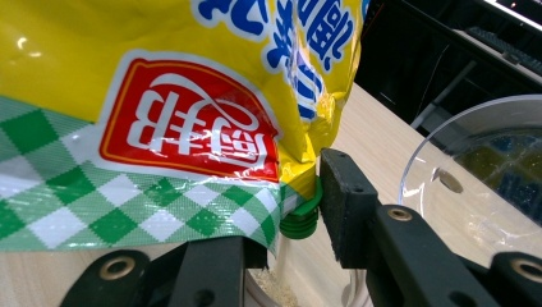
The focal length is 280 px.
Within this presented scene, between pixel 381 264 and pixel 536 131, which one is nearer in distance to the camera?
pixel 381 264

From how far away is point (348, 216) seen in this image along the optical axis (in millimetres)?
79

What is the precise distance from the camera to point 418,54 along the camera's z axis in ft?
5.600

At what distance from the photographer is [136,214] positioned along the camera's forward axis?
6.3cm

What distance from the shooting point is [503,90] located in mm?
1458

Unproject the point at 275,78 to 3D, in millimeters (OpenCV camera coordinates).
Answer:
(1, -21, 77)

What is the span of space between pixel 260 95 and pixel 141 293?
5.5cm

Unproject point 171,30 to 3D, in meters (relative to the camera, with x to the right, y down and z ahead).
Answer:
(-0.022, -0.027, 0.061)

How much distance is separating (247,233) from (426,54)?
2.005 m

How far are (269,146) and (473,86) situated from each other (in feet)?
5.896

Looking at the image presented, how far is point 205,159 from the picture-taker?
7.4 centimetres

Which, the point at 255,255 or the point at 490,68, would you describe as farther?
the point at 490,68

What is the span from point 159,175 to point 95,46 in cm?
3.1

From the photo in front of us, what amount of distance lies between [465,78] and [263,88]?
5.684ft

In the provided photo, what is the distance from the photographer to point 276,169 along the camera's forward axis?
0.282ft

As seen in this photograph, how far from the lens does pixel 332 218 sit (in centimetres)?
8.7

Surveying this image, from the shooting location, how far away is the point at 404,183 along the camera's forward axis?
0.140 m

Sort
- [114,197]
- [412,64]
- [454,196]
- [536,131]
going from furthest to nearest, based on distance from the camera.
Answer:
1. [412,64]
2. [454,196]
3. [536,131]
4. [114,197]

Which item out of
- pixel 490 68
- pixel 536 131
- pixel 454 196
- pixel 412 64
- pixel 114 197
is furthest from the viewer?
pixel 412 64

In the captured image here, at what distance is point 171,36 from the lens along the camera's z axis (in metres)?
0.061

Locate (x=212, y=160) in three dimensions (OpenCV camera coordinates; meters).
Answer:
(-0.015, 0.002, 0.075)

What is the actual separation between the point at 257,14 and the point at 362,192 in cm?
5.6

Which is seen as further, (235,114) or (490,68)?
(490,68)
